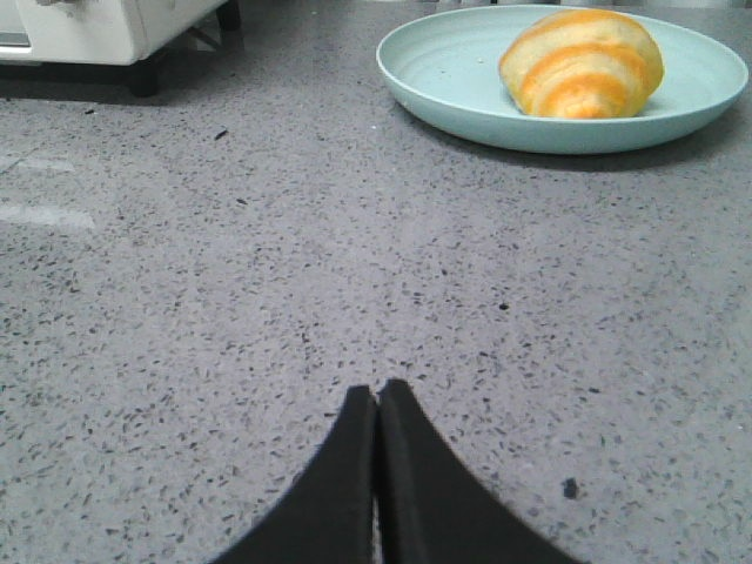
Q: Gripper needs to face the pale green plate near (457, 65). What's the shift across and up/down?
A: 6cm right, 6cm up
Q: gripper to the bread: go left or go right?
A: right
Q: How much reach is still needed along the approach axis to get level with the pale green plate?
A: 31cm
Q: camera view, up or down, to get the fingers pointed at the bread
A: up
